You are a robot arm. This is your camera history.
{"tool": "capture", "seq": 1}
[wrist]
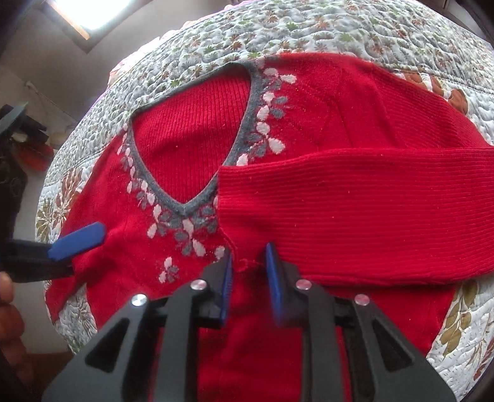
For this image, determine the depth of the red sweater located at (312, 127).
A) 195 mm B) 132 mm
B
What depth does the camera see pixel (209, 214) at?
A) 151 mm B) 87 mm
A
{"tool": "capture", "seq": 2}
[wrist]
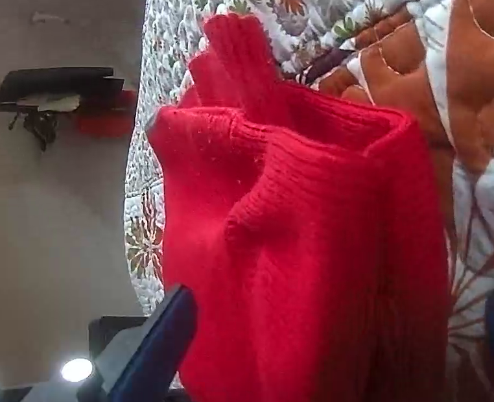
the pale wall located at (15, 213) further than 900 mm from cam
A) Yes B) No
A
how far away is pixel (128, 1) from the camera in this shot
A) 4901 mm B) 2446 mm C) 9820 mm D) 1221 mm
B
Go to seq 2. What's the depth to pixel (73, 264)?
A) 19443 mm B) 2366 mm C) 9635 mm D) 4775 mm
B
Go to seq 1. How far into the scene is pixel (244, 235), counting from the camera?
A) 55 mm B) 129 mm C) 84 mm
B
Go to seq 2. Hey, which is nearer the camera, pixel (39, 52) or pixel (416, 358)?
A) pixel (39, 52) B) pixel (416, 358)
B
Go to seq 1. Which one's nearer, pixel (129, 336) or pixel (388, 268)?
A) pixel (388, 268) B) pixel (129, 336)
B
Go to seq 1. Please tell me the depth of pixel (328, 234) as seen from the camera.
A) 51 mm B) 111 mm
B
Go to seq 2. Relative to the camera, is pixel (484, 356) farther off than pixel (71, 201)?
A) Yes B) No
B
